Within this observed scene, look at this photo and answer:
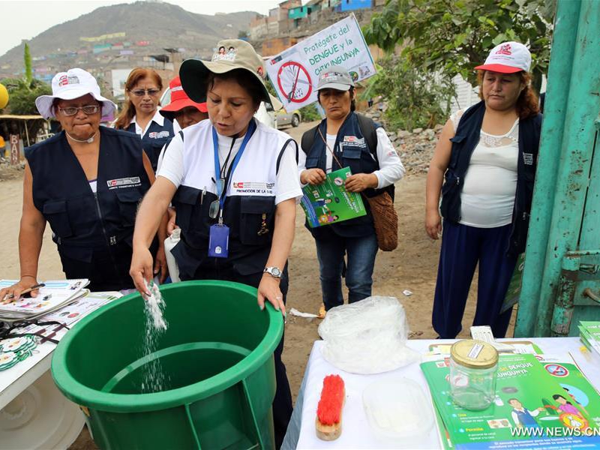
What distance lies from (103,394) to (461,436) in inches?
33.7

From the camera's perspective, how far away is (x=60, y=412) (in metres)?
2.10

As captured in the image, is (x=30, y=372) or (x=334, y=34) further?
(x=334, y=34)

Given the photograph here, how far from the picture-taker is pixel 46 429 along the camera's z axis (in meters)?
2.04

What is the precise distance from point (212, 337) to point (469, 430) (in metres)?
1.04

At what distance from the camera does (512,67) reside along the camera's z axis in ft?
7.02

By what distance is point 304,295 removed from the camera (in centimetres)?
414

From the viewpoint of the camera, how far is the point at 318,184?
9.03ft

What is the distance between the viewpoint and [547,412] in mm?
1055

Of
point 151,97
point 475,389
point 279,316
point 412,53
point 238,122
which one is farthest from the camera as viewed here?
point 412,53

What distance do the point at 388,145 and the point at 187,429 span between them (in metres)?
2.22

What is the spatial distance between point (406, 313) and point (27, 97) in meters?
25.1

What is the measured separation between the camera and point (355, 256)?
2.87m

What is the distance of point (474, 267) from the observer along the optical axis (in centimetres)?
250

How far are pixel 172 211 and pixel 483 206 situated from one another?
1.88 meters

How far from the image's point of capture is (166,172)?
1.69 m

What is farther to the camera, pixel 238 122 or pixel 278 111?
pixel 278 111

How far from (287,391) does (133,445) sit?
3.49 feet

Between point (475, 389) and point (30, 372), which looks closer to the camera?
point (475, 389)

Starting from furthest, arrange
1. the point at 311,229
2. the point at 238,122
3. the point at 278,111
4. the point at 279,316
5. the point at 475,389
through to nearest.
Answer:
the point at 311,229 > the point at 278,111 > the point at 238,122 > the point at 279,316 > the point at 475,389

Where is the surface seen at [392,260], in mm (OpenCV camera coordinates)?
(1040, 402, 4774)

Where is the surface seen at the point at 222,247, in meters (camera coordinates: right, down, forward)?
(-0.31, 0.09, 1.69)

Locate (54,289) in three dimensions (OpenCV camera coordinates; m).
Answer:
(-1.11, 0.29, 1.87)
